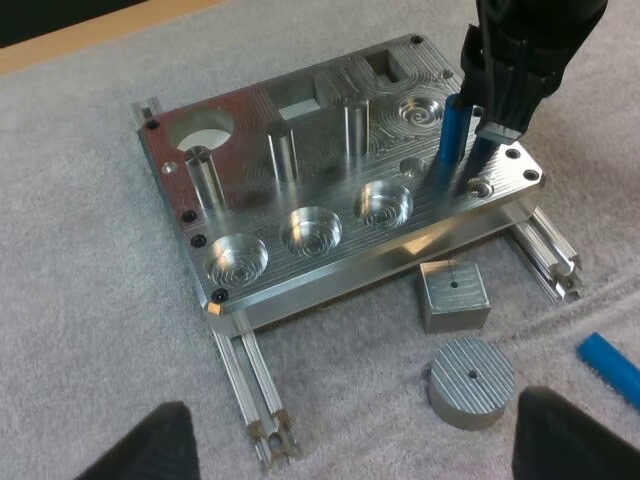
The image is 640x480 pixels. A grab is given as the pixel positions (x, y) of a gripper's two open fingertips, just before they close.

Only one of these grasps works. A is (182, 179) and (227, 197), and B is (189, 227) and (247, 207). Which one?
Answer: A

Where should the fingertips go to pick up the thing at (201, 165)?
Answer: [[179, 195], [236, 178]]

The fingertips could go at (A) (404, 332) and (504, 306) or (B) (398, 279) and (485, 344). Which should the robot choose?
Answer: A

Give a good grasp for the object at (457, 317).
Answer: [[389, 320], [512, 303]]

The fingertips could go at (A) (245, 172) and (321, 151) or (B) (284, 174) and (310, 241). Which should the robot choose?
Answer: A

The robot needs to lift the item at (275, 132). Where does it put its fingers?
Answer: [[256, 165], [311, 156]]

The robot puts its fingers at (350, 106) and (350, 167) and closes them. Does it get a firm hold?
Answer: Yes

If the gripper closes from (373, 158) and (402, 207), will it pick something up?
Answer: No

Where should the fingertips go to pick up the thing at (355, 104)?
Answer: [[340, 114], [366, 159]]

